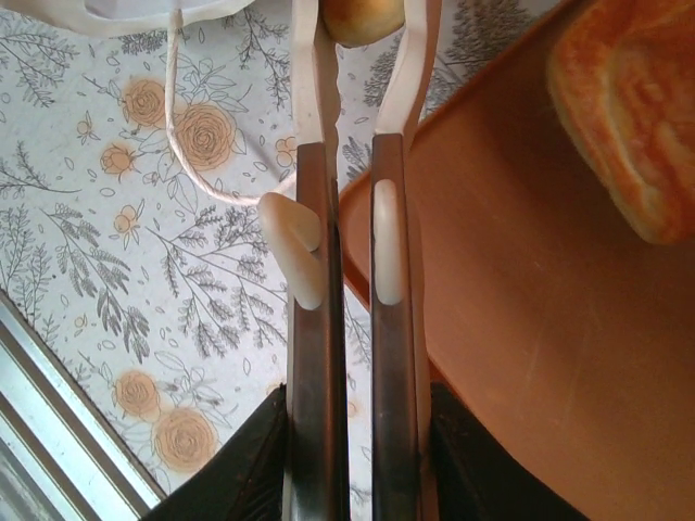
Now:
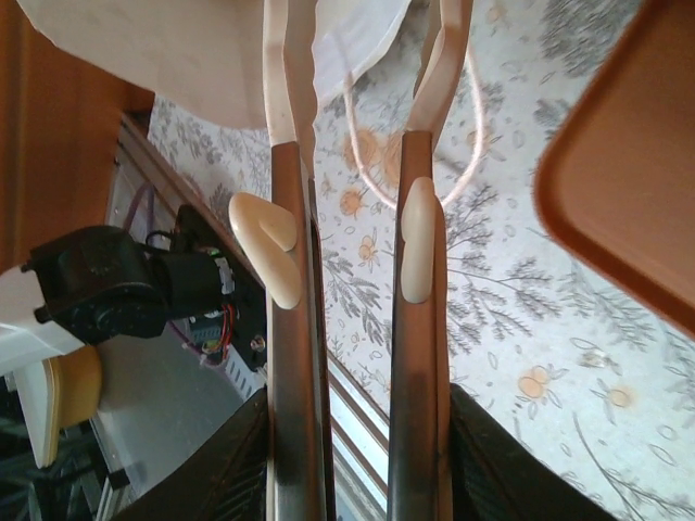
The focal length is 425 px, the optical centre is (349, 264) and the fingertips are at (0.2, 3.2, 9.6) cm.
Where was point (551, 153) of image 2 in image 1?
[351, 191]
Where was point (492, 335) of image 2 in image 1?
[252, 342]
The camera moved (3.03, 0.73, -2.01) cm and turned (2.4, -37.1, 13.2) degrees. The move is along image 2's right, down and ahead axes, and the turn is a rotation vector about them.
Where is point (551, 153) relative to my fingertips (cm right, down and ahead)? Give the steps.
Same point in image 1: (351, 191)
Lens distortion: small
Corrected for the turn = (351, 191) rotated by (-2.4, 37.1, -13.2) degrees = (647, 159)
Disparity in x = 647 - 551 = 96 px
Pixels from centre = 647 - 349 = 298 px
Depth = (focal length * move right - pixels from centre * move ahead) / disparity = (425 * 3.03 - 298 * (-2.01)) / 96 = (1287.75 - (-598.98)) / 96 = 1886.73 / 96 = 19.7 cm
Right of the camera = (x - centre x) * depth / focal length = (551 - 349) * 19.7 / 425 = 9.4 cm
Down from the camera = (y - centre y) * depth / focal length = (153 - 264) * 19.7 / 425 = -5.1 cm
Offset = (right, down, depth) - fingertips = (9.4, -5.1, 19.7) - (0.2, 3.2, 9.6) = (9.2, -8.3, 10.1) cm
Would closing now pinch that exact spot? no
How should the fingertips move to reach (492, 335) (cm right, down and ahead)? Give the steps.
Same point in image 1: (252, 342)
Lens distortion: small
Corrected for the turn = (252, 342) rotated by (-2.4, 37.1, -13.2) degrees = (564, 356)
Disparity in x = 564 - 492 = 72 px
Pixels from centre = 564 - 349 = 215 px
Depth = (focal length * move right - pixels from centre * move ahead) / disparity = (425 * 3.03 - 215 * (-2.01)) / 72 = (1287.75 - (-432.15)) / 72 = 1719.9 / 72 = 23.9 cm
Right of the camera = (x - centre x) * depth / focal length = (492 - 349) * 23.9 / 425 = 8.0 cm
Down from the camera = (y - centre y) * depth / focal length = (335 - 264) * 23.9 / 425 = 4.0 cm
Offset = (right, down, depth) - fingertips = (8.0, 4.0, 23.9) - (0.2, 3.2, 9.6) = (7.8, 0.8, 14.3) cm
Would closing now pinch that exact spot? no
